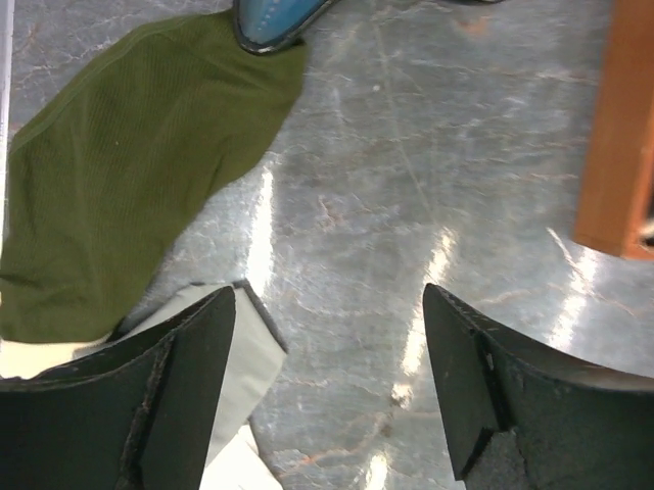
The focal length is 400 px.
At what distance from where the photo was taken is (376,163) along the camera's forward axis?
0.826 feet

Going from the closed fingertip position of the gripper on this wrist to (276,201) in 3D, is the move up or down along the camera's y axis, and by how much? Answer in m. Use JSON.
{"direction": "up", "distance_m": 0.047}

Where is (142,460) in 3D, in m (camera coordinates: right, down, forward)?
(-0.038, 0.042, 0.078)

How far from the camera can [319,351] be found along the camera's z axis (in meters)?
0.280

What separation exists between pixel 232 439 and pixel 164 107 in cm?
22.2

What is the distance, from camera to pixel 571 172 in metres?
0.255

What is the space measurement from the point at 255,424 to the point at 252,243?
0.136 meters

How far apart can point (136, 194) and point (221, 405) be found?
0.151m

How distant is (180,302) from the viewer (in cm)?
26.4

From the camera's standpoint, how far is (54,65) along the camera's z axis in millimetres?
234

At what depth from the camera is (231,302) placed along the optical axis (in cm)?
14.7

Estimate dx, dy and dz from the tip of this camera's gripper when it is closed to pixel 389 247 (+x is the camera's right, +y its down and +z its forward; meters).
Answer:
(0.039, -0.018, 0.115)

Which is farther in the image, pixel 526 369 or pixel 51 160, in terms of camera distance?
pixel 51 160

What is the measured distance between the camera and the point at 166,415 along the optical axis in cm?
9.0

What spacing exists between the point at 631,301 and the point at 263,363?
0.259 meters

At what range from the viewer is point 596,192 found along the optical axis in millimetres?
242

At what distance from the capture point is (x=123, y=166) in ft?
0.707

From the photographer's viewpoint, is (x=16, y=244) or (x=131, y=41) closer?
(x=131, y=41)

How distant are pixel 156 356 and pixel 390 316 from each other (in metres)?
0.207

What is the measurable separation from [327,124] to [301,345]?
14.9cm

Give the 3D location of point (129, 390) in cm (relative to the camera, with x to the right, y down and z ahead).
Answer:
(-3.7, 2.7, 7.3)

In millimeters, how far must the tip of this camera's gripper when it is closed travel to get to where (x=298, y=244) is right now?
117

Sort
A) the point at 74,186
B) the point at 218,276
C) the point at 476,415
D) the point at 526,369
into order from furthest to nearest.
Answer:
the point at 218,276 > the point at 74,186 > the point at 476,415 > the point at 526,369

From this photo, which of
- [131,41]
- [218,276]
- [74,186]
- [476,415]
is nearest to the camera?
[476,415]

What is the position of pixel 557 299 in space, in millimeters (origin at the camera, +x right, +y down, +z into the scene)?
(155, 37, 275)

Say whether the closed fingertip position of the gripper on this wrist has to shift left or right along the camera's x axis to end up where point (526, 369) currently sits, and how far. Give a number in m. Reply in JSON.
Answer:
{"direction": "right", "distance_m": 0.038}
